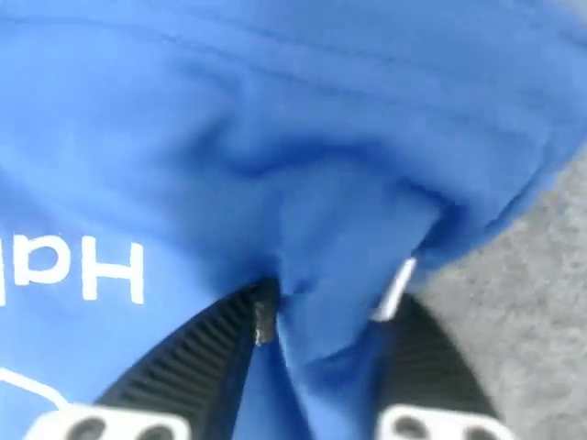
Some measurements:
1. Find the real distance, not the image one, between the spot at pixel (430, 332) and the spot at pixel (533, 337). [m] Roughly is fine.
Close to 0.03 m.
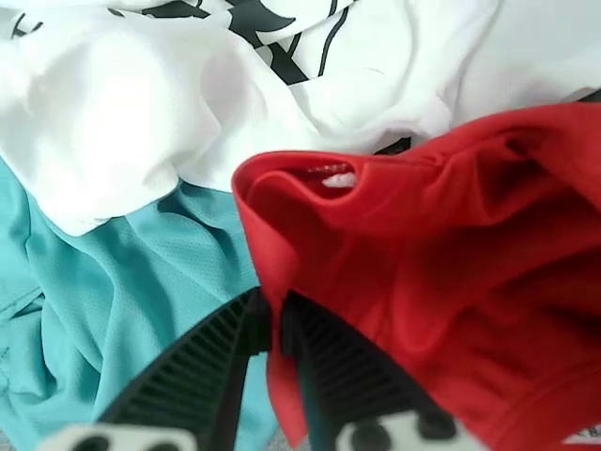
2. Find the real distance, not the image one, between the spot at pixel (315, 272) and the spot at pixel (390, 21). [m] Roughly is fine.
Close to 0.09 m.
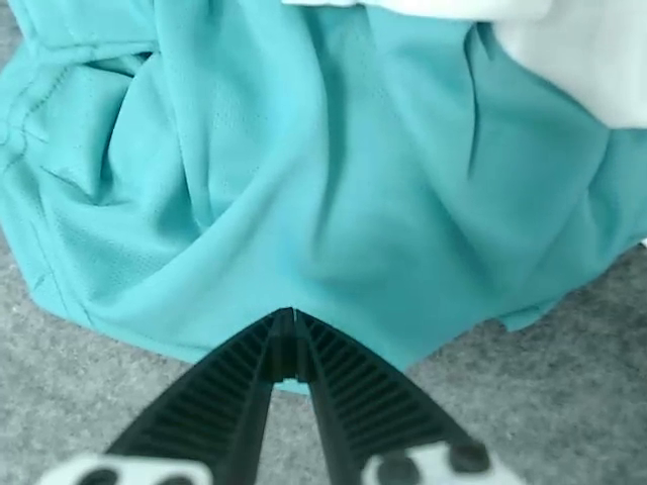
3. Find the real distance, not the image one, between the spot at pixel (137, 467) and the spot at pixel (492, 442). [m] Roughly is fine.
Close to 0.13 m.
